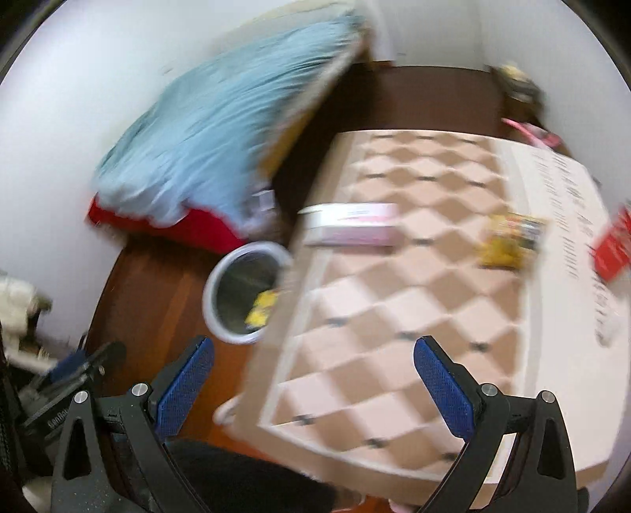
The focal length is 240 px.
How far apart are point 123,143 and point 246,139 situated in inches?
59.08

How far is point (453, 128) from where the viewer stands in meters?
0.99

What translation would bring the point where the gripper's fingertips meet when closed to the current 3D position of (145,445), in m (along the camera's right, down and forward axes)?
(-0.045, 0.010, -0.090)

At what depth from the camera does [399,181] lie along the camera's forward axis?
0.35 m

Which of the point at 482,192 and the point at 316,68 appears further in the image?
the point at 316,68

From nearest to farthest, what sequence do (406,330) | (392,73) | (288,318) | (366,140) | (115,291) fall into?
(406,330) < (288,318) < (366,140) < (115,291) < (392,73)

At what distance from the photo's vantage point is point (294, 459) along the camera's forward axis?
20.9 cm

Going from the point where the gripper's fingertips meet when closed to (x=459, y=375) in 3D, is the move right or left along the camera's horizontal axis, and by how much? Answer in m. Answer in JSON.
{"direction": "right", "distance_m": 0.052}

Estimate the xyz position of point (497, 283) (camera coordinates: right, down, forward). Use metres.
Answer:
(0.217, 0.018, 0.226)

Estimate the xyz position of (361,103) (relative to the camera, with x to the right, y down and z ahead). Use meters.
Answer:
(0.329, -1.132, 1.375)

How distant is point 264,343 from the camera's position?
0.29 m

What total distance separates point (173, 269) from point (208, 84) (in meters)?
1.23

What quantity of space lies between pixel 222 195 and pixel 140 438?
1.689ft

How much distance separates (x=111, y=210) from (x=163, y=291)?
1.947ft

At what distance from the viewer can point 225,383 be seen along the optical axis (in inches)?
29.67

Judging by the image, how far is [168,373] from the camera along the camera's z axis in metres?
0.07

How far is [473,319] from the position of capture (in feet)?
0.72

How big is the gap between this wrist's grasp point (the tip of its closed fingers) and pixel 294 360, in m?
0.16

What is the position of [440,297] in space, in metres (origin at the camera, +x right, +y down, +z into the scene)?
(0.143, 0.033, 0.247)

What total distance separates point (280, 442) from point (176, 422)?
0.704ft

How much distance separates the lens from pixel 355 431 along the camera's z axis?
0.684ft

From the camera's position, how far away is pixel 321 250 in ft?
1.09

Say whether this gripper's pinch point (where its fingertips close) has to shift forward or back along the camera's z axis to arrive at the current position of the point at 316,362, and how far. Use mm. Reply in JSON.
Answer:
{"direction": "forward", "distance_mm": 132}

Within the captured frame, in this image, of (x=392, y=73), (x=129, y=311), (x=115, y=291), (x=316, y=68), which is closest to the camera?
(x=316, y=68)

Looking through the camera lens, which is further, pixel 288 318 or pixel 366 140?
pixel 366 140

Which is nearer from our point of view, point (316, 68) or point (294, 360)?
point (294, 360)

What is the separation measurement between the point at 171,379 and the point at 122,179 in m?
1.00
